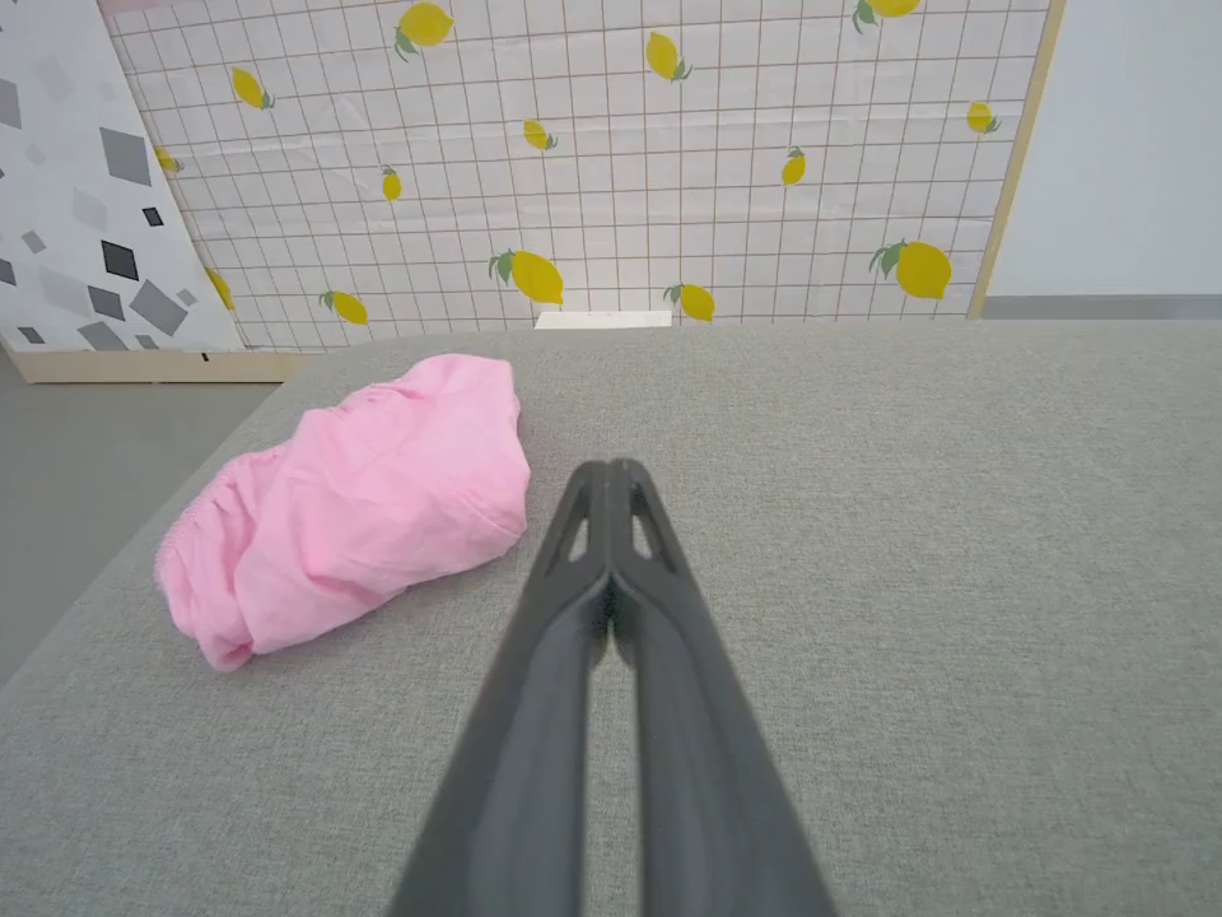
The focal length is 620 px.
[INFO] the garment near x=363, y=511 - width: 9 centimetres
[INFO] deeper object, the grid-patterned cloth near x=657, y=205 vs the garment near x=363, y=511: the grid-patterned cloth
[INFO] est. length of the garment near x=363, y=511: 15 centimetres
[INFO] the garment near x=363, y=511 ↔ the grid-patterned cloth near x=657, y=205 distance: 78 centimetres
